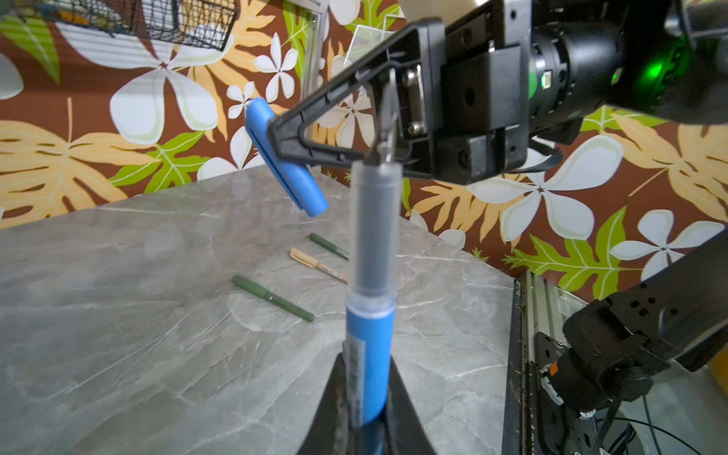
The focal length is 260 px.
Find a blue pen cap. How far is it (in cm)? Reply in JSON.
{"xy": [294, 176], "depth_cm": 12.7}
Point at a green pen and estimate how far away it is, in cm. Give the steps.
Location: (243, 283)
Edges: (232, 277), (314, 318)
Size in the image = √((314 − 232)² + (318 − 277)²) = 92 px
Actual size ≈ 13.9 cm
Distance = focal length × actual size / size in the image = 260 × 13.9 / 92 = 39.3 cm
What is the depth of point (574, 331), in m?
0.340
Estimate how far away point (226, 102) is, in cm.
57.6
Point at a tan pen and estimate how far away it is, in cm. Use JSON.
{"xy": [309, 261], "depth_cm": 46.3}
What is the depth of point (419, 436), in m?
0.061
